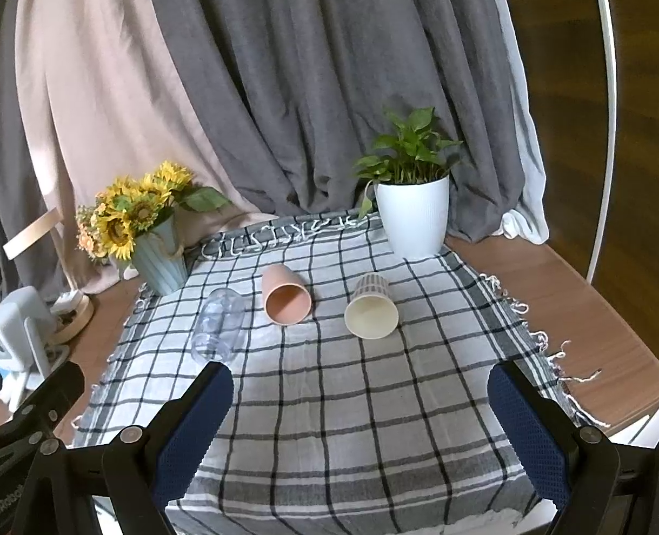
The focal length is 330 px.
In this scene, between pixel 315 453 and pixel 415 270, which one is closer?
pixel 315 453

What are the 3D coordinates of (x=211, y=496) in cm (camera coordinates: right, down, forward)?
(-13.9, 25.4, 29.2)

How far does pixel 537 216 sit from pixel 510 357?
13.73 inches

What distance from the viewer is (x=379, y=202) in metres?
0.60

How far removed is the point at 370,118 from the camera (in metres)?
0.66

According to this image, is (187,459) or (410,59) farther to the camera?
(410,59)

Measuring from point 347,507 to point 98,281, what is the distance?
3.021 feet

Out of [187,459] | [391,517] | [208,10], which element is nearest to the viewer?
[187,459]

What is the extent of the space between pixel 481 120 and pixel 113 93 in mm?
793

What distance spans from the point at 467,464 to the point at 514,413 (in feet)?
0.85

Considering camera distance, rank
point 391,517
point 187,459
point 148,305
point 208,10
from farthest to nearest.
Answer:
point 148,305 → point 208,10 → point 391,517 → point 187,459

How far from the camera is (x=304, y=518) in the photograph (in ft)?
0.90

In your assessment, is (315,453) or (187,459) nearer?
(187,459)

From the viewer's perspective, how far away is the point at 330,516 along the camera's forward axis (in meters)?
0.27

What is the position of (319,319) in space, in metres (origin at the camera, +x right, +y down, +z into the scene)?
(-0.016, 0.082, 0.529)

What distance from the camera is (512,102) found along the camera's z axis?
51.6cm

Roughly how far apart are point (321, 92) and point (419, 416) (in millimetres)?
572

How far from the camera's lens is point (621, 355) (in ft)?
1.03

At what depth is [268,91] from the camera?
61.1 centimetres

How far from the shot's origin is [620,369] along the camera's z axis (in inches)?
11.76

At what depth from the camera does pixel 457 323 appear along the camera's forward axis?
451 mm

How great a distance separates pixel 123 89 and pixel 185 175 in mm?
280

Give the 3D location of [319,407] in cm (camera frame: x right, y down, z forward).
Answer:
(-1.5, 17.0, 38.2)
